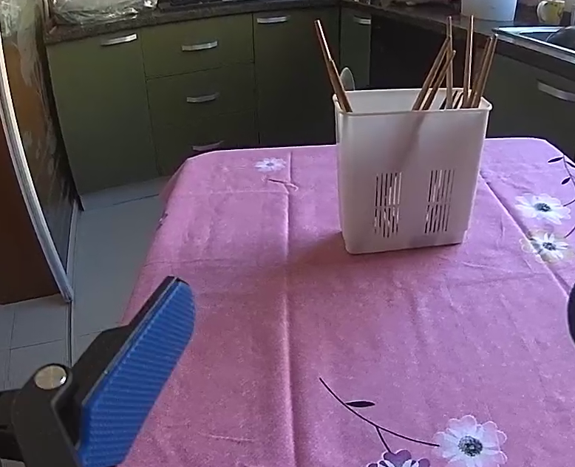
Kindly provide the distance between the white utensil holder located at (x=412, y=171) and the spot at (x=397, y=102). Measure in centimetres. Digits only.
7.6
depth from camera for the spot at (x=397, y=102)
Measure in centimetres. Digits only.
43.2
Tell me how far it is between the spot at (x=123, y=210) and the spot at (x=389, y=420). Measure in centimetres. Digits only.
182.2
